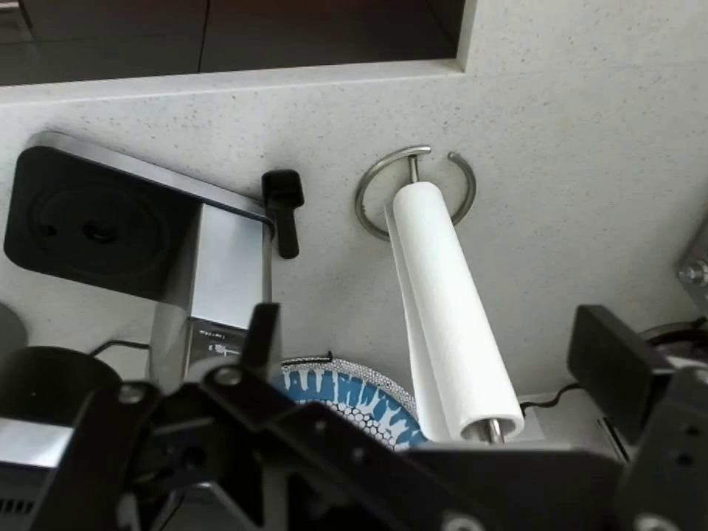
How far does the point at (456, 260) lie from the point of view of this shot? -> 52cm
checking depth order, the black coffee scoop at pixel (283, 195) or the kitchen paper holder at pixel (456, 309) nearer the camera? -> The kitchen paper holder
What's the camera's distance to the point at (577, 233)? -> 71cm
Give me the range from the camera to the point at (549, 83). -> 55cm
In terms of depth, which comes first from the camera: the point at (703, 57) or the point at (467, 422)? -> The point at (467, 422)
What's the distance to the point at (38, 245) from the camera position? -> 57cm
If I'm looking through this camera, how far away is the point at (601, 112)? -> 58cm
